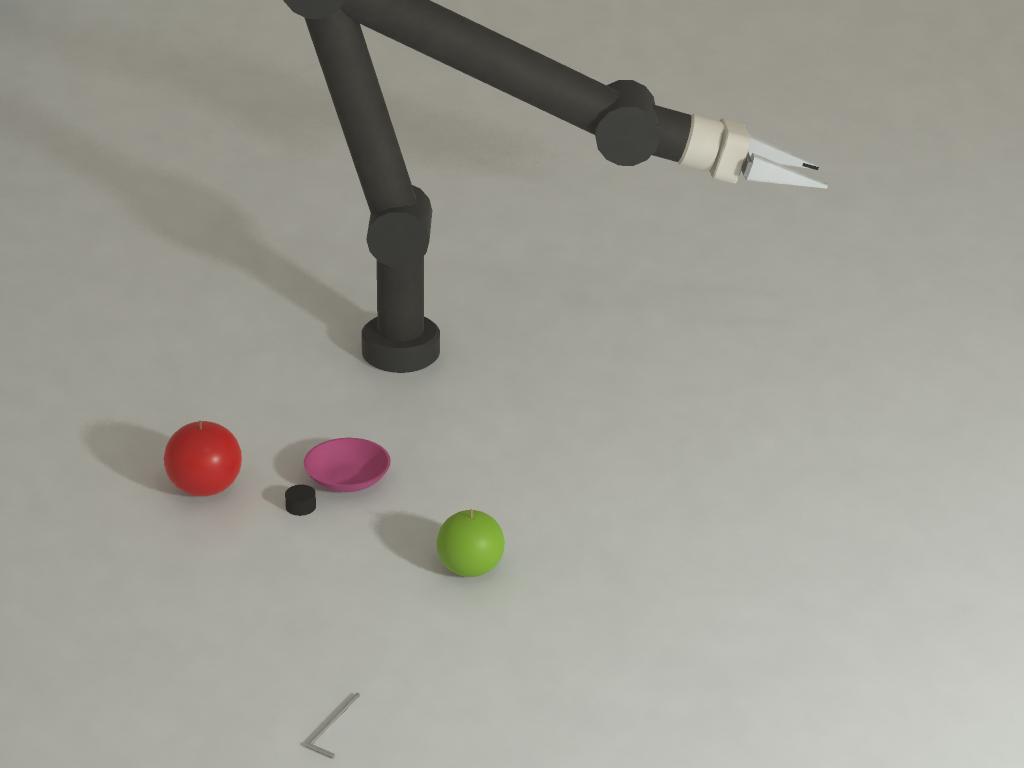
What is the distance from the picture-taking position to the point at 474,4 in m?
3.350

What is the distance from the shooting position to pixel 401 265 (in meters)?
2.167

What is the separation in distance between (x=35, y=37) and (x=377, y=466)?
1467 mm

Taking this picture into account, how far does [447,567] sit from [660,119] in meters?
0.585

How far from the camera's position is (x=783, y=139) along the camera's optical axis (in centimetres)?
286.6

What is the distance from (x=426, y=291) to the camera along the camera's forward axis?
7.931 feet

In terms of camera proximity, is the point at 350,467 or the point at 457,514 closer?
the point at 457,514

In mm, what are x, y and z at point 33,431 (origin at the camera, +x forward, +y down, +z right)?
(2109, 55, -551)

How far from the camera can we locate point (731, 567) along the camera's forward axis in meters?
1.922

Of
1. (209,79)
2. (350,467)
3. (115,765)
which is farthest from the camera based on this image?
(209,79)

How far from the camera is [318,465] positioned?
2046 millimetres

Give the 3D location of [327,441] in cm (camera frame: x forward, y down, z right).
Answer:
(206.2, 6.5, -20.8)

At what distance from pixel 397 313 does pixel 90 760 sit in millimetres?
745

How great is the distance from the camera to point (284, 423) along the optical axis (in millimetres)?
2137

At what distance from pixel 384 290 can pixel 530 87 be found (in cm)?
31.5

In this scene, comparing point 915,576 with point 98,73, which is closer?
point 915,576

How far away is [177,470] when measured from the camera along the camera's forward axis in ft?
6.454
